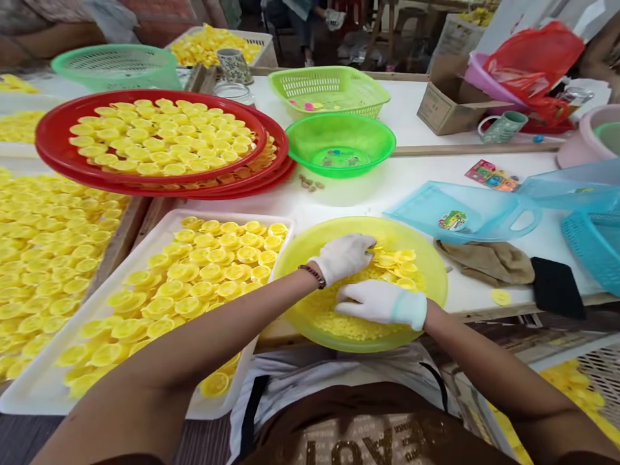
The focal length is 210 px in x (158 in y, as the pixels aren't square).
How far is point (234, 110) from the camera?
0.53 m

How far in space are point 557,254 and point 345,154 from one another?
25.74 inches

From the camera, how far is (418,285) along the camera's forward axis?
0.35 m

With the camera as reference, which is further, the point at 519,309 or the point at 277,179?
the point at 277,179

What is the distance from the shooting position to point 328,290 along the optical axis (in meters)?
0.39

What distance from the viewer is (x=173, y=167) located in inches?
17.43

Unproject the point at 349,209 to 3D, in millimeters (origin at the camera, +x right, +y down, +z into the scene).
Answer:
(99, -75, 519)

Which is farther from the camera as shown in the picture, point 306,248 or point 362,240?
point 306,248

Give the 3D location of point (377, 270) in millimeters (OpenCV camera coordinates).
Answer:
(129, 99, 394)

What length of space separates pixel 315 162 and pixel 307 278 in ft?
1.60

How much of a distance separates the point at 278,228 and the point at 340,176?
227 mm

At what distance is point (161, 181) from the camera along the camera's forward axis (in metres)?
0.46

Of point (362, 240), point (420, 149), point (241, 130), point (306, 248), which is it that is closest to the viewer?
point (362, 240)

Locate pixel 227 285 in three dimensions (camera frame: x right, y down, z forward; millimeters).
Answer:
(-130, 118, 396)

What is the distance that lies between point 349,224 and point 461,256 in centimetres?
26.1

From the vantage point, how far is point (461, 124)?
593mm

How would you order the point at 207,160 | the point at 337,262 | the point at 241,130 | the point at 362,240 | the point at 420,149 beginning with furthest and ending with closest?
the point at 420,149 > the point at 241,130 > the point at 207,160 > the point at 362,240 > the point at 337,262

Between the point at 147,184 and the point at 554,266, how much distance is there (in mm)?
877

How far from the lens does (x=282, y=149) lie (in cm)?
51.1

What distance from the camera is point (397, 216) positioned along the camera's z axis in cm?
47.7

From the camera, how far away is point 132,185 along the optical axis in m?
0.48

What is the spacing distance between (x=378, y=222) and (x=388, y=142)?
12.26 inches
